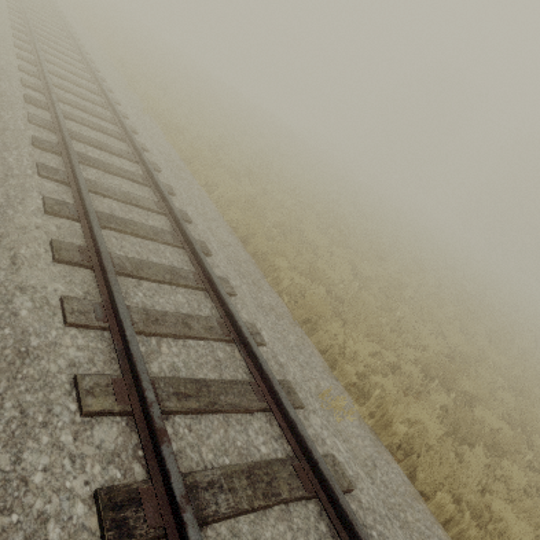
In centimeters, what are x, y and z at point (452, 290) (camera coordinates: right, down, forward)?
(818, 89, 1867)

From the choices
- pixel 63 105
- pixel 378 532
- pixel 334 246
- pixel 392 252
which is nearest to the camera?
pixel 378 532

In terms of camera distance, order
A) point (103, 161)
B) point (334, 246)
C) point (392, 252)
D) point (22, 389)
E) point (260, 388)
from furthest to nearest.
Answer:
point (392, 252)
point (334, 246)
point (103, 161)
point (260, 388)
point (22, 389)

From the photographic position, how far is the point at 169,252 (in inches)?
275

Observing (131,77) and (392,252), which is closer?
(131,77)

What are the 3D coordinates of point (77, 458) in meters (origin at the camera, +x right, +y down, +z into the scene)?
(-1.36, 1.35, 3.50)

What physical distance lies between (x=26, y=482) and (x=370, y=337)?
277 inches

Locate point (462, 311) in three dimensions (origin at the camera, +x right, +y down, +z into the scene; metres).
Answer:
(6.98, 1.47, 15.13)

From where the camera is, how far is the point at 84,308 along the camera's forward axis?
190 inches

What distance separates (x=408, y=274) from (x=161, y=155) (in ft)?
33.0

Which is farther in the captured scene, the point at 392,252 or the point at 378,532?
the point at 392,252

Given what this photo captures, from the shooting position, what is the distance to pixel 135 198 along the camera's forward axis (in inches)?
309

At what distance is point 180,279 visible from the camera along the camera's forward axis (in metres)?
6.32

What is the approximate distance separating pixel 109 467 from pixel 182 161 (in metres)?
9.87

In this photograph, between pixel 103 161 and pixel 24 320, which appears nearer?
pixel 24 320

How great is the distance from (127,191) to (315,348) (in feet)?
13.7

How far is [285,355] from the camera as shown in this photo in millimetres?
6283

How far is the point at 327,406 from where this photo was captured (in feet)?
19.5

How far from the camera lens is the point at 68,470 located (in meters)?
3.39
